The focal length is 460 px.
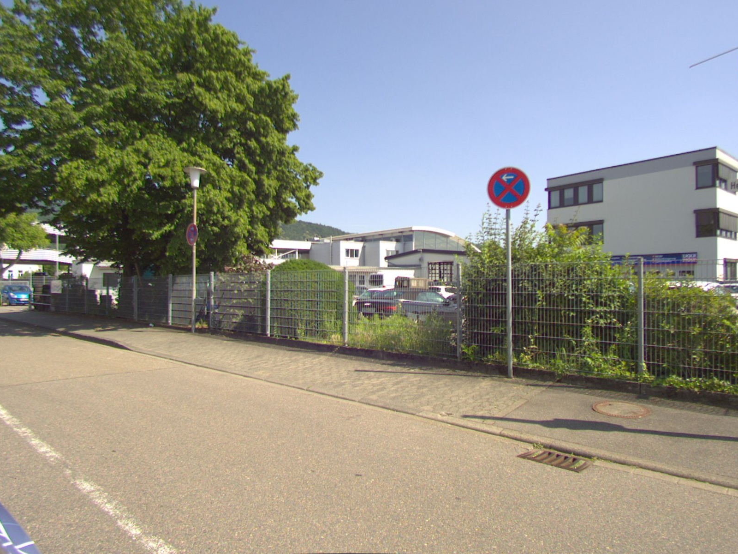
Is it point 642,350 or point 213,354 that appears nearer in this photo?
point 642,350

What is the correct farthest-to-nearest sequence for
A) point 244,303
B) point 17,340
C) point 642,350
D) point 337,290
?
1. point 17,340
2. point 244,303
3. point 337,290
4. point 642,350

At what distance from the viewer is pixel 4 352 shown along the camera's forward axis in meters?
10.2

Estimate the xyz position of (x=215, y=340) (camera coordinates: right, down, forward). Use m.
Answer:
(-3.91, 1.56, 11.57)

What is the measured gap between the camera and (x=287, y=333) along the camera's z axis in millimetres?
10682

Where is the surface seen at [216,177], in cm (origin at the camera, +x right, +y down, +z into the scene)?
(-472, -299, 1400)

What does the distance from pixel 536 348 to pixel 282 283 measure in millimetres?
6128

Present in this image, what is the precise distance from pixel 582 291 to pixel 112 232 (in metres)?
15.1

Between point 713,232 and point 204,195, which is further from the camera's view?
point 713,232

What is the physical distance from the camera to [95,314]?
757 inches

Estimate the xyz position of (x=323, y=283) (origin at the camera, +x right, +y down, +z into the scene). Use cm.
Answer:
(-109, 14, 1091)

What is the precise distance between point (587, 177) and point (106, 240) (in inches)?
1497

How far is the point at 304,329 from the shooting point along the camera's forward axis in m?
10.6

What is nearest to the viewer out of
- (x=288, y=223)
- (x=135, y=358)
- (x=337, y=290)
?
(x=135, y=358)

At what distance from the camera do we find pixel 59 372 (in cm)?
769

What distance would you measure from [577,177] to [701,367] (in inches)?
1547

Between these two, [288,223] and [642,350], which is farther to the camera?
[288,223]

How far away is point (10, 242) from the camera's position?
141 feet

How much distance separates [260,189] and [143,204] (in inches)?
169

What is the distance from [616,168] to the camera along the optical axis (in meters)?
38.8

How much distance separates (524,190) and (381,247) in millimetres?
67636

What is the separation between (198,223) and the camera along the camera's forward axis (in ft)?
45.5

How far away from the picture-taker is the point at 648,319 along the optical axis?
21.1 feet
